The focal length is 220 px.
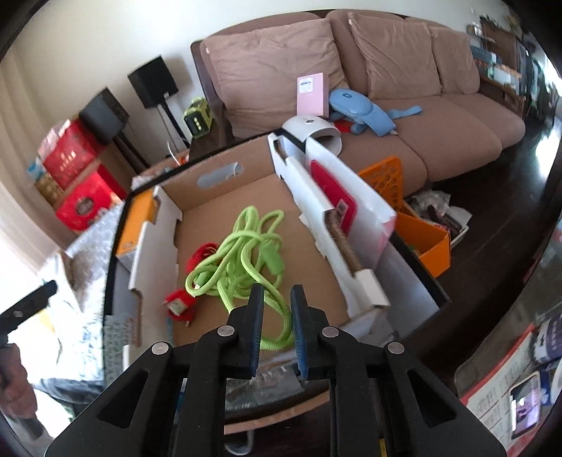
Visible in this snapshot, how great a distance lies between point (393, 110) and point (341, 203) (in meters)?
0.780

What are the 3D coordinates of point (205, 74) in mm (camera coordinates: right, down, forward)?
(-337, -771, 804)

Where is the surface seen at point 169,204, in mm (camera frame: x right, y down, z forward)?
(-154, -43, 289)

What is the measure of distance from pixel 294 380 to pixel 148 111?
1.225 m

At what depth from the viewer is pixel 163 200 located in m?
0.275

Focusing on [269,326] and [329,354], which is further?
[269,326]

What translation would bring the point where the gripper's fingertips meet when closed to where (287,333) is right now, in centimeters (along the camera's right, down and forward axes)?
(0.6, 2.1, -1.4)

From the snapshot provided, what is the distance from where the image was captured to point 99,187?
642 mm

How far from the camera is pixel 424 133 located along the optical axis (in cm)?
59.1

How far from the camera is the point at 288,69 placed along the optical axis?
665 millimetres

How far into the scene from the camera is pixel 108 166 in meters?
0.699

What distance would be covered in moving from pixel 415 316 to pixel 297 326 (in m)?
0.127

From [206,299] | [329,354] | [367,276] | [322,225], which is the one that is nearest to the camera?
[329,354]

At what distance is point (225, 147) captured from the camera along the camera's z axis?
0.297m

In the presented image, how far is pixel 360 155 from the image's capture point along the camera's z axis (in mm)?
609

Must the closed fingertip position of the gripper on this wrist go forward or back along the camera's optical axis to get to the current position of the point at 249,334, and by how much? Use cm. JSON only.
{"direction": "back", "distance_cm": 5.0}

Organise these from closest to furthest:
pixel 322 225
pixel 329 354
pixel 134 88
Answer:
pixel 329 354, pixel 322 225, pixel 134 88

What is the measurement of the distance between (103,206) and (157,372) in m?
0.956

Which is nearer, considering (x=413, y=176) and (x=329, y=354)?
(x=329, y=354)

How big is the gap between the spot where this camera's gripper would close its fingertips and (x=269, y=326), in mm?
62

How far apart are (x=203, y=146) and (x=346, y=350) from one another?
0.569 m

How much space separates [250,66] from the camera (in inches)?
25.61

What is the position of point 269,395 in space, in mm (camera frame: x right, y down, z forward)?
(-4, 136, 146)

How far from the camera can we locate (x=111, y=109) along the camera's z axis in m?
0.601

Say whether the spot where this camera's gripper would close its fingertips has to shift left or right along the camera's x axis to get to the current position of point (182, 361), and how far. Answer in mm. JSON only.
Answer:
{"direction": "left", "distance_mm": 35}

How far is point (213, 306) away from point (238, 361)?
0.138 meters

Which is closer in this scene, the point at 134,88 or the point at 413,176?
the point at 413,176
